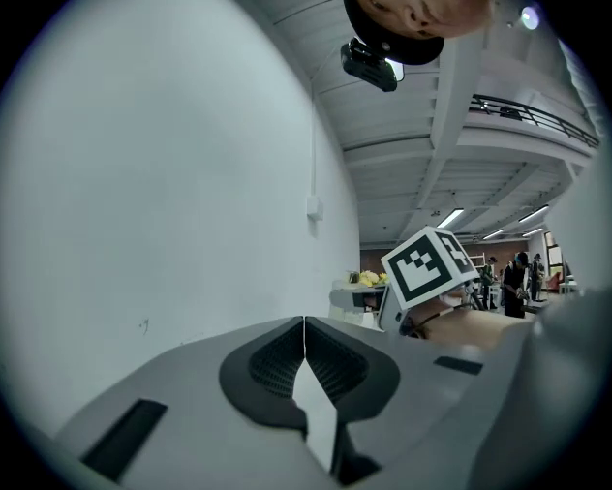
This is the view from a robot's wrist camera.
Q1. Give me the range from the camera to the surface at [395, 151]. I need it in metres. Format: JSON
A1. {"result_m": 1.42}

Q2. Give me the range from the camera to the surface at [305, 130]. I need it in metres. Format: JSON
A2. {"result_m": 0.64}

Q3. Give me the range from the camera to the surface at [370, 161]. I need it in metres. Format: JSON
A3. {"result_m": 1.59}

